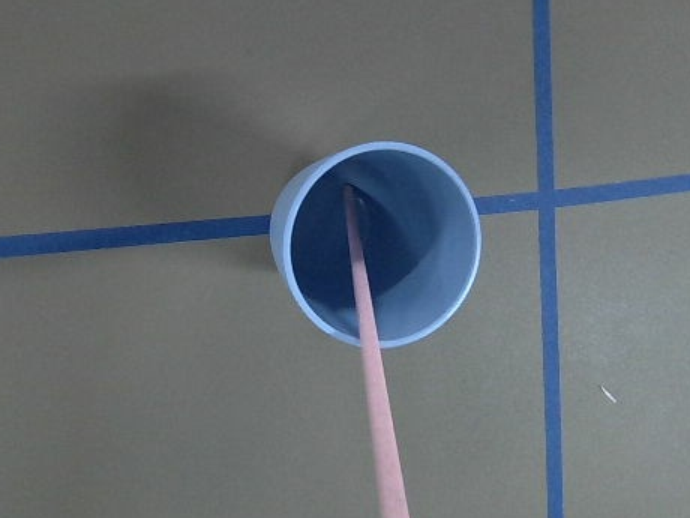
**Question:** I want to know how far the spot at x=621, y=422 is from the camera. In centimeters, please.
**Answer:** Around 42.4 centimeters.

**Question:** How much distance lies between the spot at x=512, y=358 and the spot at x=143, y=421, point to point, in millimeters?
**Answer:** Around 207 millimeters.

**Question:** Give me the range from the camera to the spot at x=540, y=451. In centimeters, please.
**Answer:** Around 41.2 centimeters.

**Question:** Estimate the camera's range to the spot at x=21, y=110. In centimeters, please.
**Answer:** Around 32.1 centimeters.

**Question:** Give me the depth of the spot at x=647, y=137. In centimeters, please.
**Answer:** Around 40.5 centimeters.

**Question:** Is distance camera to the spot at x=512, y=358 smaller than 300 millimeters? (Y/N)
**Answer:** N.

